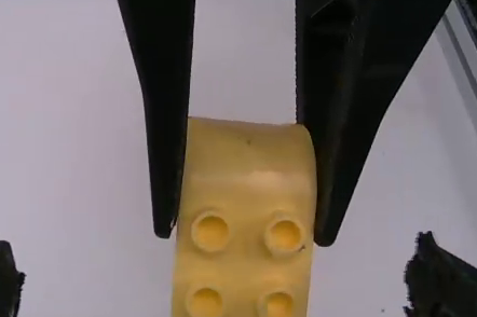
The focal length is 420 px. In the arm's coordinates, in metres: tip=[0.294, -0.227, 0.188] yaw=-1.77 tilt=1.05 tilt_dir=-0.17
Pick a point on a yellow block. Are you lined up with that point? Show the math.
Yellow block: pixel (247, 220)
Going straight down, the gripper lands at: (210, 267)
Offset right in the picture ~ 0.008 m
Offset up in the picture ~ 0.009 m
Picture right, in the arm's axes = (cos(yaw), sin(yaw)) = (cos(-1.77), sin(-1.77)) = (-0.198, -0.980)
Picture up, in the arm's axes = (-sin(yaw), cos(yaw)) = (0.980, -0.198)
Move = offset right * picture right + offset up * picture up = 0.008 * (-0.198, -0.980) + 0.009 * (0.980, -0.198) = (0.007, -0.010) m
New position = tip + move = (0.294, -0.227) + (0.007, -0.010) = (0.301, -0.237) m
Distance to move = sqrt(0.007**2 + (-0.010)**2) = 0.012 m
Lined up (within 0.02 m)? 0.012 < 0.02, so yes
